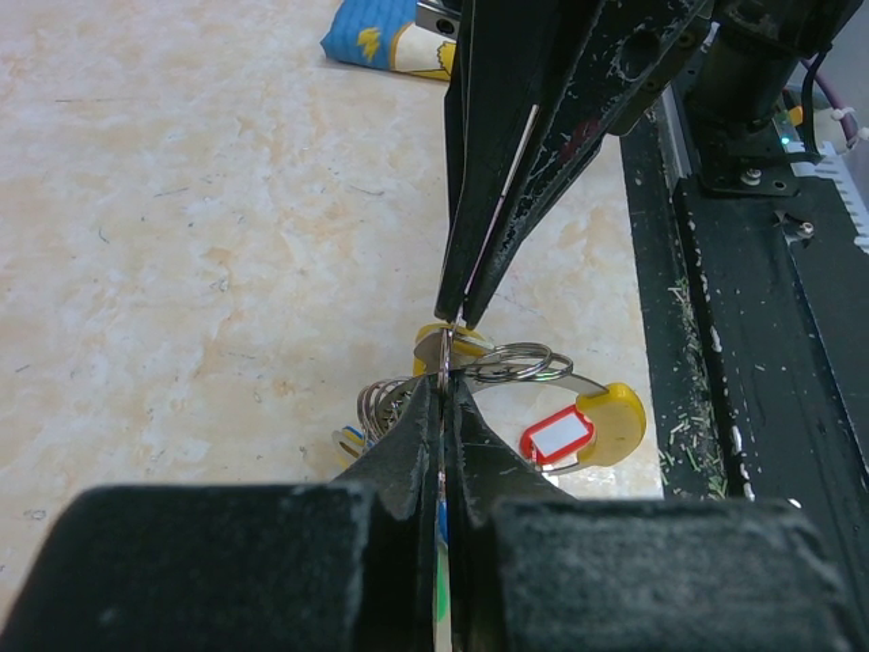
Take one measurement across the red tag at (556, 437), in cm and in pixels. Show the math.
Physical size ≈ 2.2 cm
Edge pixels: (546, 418), (566, 455)
Size in pixels = √((566 - 546)² + (455 - 418)²) = 42 px
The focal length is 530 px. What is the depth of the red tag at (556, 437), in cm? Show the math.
Distance from the camera = focal length × physical size / size in pixels = 530 × 2.2 / 42 = 27.8 cm
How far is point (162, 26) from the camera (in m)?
0.510
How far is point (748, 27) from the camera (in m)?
0.344
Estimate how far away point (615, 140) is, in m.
0.423
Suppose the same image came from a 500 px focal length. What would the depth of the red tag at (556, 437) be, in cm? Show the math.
Distance from the camera = focal length × physical size / size in pixels = 500 × 2.2 / 42 = 26.2 cm
